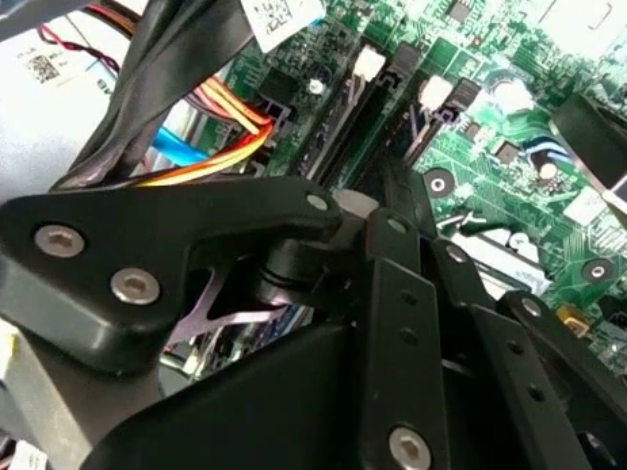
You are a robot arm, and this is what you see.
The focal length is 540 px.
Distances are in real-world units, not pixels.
The straight-line distance between the spot at x=153, y=25 and the spot at x=65, y=312 is sixty-five millimetres.
The spot at x=134, y=84 is at a depth of one hundred nine millimetres.
The depth of the spot at x=91, y=183 is one hundred forty millimetres.
Seen from the camera, the spot at x=153, y=194 lies at a depth of ninety-three millimetres.
For the spot at x=45, y=22 versus the spot at x=153, y=25, the deeper object is the spot at x=153, y=25.
Measured from the camera, the closer of the spot at x=595, y=8 and the spot at x=65, y=312 is the spot at x=65, y=312.
